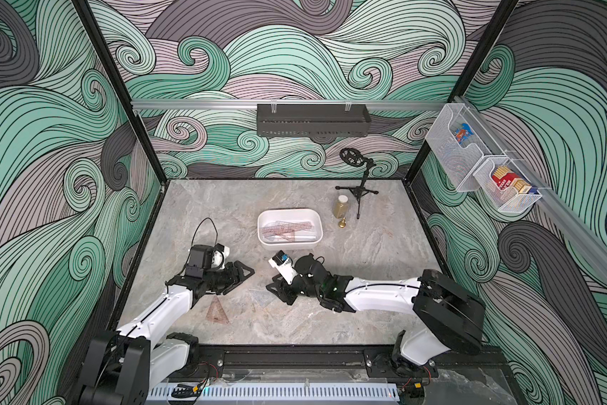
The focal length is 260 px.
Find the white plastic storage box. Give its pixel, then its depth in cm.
(285, 229), 103.9 cm
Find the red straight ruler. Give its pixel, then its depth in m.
(279, 227), 1.046 m
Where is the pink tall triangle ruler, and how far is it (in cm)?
(289, 236), 102.6 cm
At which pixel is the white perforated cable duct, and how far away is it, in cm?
(370, 389), 71.1 cm
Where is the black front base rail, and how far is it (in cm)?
(197, 357), 68.1 cm
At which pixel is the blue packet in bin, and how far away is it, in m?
(465, 131), 0.849 m
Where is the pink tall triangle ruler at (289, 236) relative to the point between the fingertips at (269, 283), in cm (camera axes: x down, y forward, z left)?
-11.9, 20.1, -7.5
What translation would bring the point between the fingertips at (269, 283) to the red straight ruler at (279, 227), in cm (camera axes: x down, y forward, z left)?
-15.2, 22.1, -3.7
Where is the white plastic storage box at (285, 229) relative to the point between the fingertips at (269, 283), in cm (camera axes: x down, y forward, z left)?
-14.7, 21.4, -6.2
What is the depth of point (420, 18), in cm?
77.6
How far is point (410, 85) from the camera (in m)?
0.94
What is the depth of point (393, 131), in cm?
108.9
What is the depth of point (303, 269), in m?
0.65
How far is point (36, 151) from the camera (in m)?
0.61
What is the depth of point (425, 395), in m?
0.70
